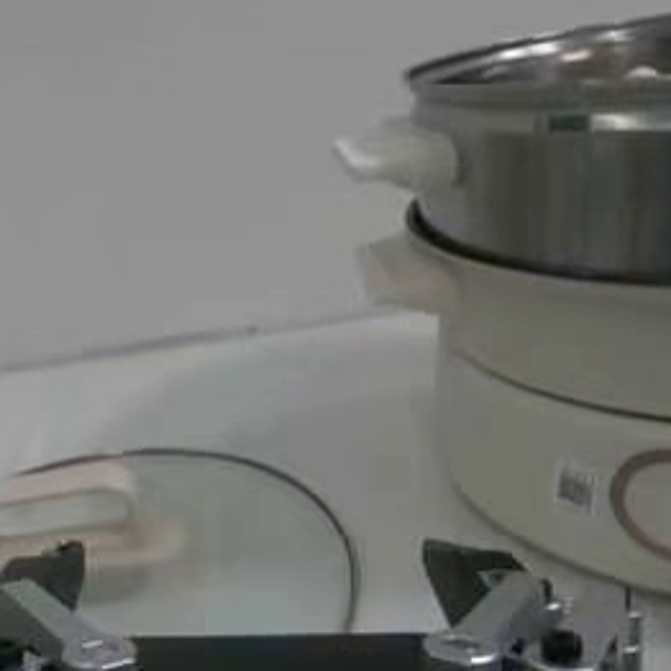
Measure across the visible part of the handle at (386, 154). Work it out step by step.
Actual span: about 5.2 cm
Edges: (339, 154), (457, 154)
Span in the image = 457 - 339 = 118 px
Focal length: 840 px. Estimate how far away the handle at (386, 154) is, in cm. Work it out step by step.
Depth = focal length * actual span / span in the image = 840 * 5.2 / 118 = 37.0 cm
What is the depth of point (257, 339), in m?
0.713
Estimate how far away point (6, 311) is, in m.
0.719
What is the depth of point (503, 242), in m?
0.346
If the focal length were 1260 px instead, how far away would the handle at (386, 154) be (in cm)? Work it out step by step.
Depth = focal length * actual span / span in the image = 1260 * 5.2 / 118 = 55.5 cm
